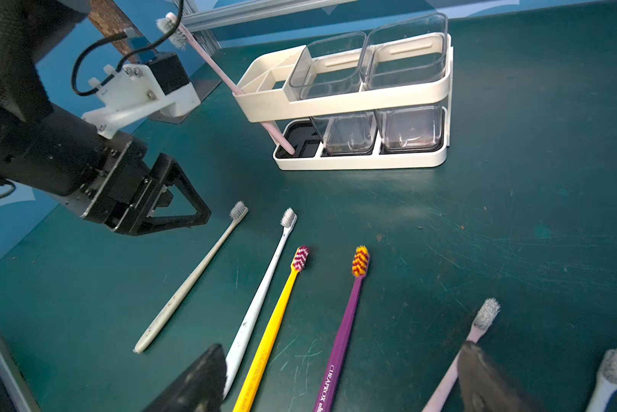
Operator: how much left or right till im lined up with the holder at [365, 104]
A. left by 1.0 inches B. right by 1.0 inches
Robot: B
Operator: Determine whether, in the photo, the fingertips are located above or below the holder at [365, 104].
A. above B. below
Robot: B
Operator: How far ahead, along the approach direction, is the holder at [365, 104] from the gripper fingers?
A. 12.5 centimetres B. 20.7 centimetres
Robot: B
